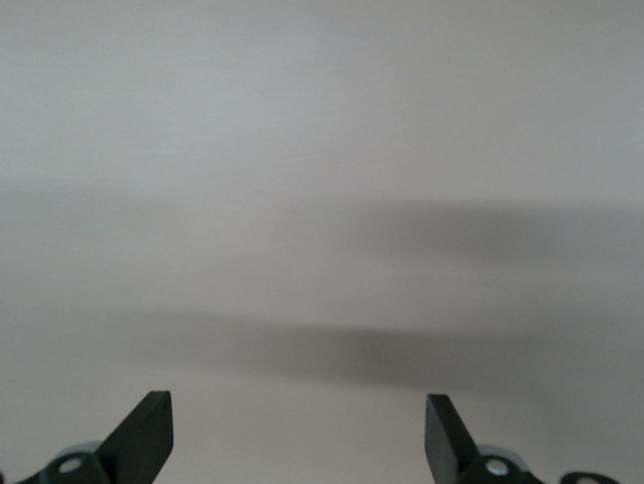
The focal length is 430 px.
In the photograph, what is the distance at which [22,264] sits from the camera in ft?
0.890

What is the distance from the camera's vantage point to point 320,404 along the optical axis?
0.269 m

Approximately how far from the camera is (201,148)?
9.67 inches

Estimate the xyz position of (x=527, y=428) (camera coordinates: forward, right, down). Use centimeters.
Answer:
(25.7, 12.5, 11.4)

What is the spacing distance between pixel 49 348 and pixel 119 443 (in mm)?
205

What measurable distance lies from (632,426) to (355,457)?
0.168 m

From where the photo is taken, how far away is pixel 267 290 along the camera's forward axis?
25.8 cm

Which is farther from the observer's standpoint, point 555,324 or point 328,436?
point 328,436

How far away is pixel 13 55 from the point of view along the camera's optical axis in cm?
24.5

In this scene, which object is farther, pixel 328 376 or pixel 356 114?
pixel 328 376

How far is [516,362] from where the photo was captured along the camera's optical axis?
25.0 cm

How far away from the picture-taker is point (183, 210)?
0.833 feet

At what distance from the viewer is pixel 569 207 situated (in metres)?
0.230

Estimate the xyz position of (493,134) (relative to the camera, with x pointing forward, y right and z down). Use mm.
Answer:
(227, 91, -57)

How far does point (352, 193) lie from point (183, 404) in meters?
0.173

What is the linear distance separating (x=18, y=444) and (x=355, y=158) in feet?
0.985

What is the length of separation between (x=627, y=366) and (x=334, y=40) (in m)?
0.247

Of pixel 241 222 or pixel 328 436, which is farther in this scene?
pixel 328 436

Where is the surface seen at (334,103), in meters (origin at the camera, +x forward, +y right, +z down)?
(0.233, 0.007, -0.075)

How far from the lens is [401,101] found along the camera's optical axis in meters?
0.229

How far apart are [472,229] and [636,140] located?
94 millimetres
